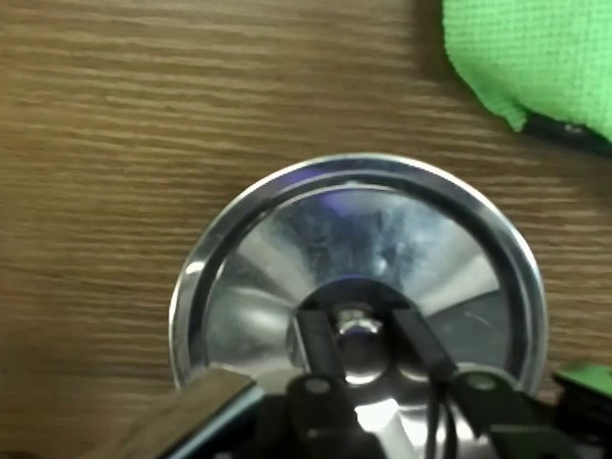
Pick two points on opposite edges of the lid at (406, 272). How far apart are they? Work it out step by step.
Actual size ≈ 9.5 cm
Opposite edges: (183, 267), (539, 275)
Size in pixels = √((539 − 183)² + (275 − 267)²) = 356 px
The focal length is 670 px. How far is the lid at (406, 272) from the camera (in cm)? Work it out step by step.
Depth = focal length × actual size ÷ size in pixels = 670 × 9.5 ÷ 356 = 17.9 cm
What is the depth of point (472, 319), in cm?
18.1
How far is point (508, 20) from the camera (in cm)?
16.1
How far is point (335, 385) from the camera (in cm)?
12.3
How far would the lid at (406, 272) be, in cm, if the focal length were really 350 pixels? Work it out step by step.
Depth = focal length × actual size ÷ size in pixels = 350 × 9.5 ÷ 356 = 9.3 cm
